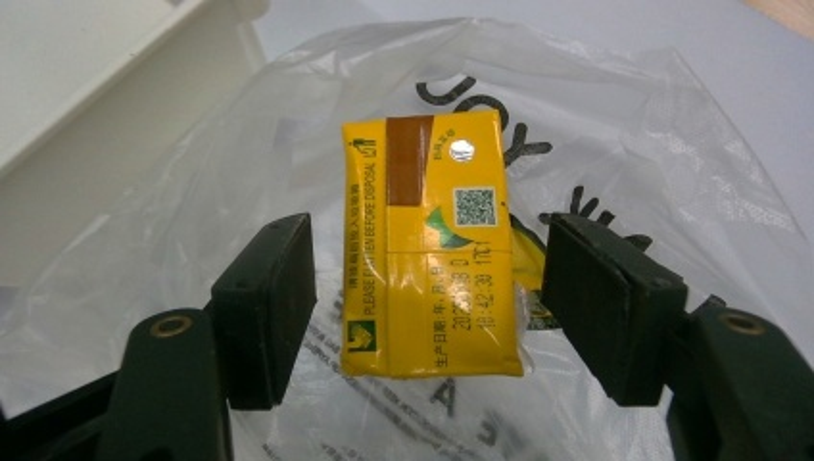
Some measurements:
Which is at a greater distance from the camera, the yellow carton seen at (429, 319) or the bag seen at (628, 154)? the bag
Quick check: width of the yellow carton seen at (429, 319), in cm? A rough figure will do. around 4 cm
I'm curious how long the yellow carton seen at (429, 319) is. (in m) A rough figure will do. around 0.06 m
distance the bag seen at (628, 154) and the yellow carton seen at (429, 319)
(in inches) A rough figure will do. around 5 in
